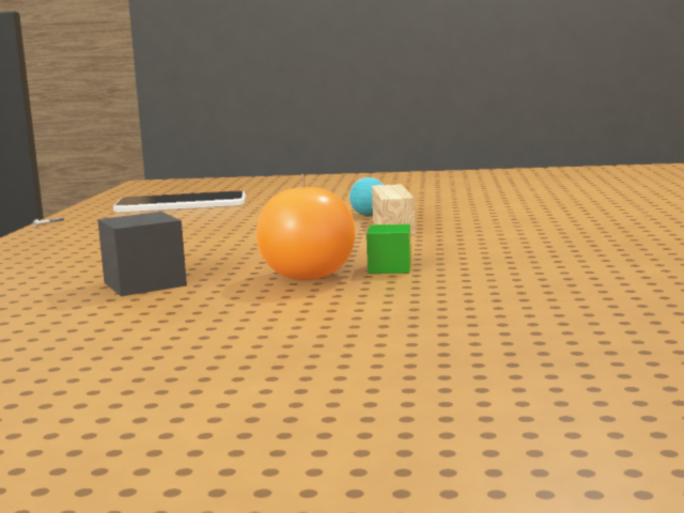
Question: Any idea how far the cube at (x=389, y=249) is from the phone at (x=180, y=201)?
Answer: Looks like 16.5 inches.

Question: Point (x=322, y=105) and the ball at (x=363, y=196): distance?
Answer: About 18.7 inches, straight-line.

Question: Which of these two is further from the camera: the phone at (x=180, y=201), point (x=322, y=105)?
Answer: Point (x=322, y=105) is further away.

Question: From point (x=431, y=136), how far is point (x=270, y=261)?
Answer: 28.9 inches or so.

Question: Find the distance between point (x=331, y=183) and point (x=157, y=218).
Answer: My estimate is 20.5 inches.

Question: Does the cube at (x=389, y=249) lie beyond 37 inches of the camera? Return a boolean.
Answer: False

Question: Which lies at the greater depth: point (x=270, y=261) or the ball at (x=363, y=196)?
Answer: That would be the ball at (x=363, y=196).

